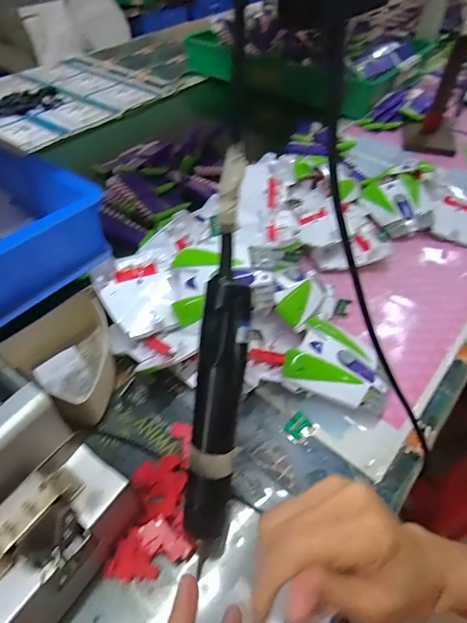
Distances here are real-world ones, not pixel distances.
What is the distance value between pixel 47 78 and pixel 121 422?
1.041 meters

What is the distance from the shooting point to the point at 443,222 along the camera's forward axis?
605mm

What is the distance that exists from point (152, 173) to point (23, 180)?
10.59 inches

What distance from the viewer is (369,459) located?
0.390 meters

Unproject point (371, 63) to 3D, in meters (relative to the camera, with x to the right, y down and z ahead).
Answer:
(0.301, -0.540, 0.873)

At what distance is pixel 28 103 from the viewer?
93.3cm

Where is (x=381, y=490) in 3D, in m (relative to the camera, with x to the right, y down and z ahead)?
(0.137, 0.166, 0.371)

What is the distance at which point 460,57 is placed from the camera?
70.1 cm

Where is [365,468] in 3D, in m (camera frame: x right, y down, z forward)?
(0.127, 0.150, 0.385)

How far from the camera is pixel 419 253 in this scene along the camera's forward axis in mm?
590

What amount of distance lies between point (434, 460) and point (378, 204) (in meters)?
0.651

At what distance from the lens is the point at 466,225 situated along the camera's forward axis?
60.6 cm

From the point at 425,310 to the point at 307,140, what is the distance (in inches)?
17.17

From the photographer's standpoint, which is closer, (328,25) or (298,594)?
(298,594)

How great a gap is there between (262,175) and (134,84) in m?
0.605

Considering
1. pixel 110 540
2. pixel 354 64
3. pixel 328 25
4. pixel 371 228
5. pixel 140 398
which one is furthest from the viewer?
pixel 354 64

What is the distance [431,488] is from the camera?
925mm

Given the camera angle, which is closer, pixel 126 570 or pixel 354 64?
pixel 126 570

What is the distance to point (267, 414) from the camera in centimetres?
42.1

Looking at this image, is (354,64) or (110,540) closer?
(110,540)

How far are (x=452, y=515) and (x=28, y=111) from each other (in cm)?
134.3

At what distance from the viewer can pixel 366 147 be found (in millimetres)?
764

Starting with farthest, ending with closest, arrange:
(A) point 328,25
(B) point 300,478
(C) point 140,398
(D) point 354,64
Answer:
(D) point 354,64
(C) point 140,398
(B) point 300,478
(A) point 328,25
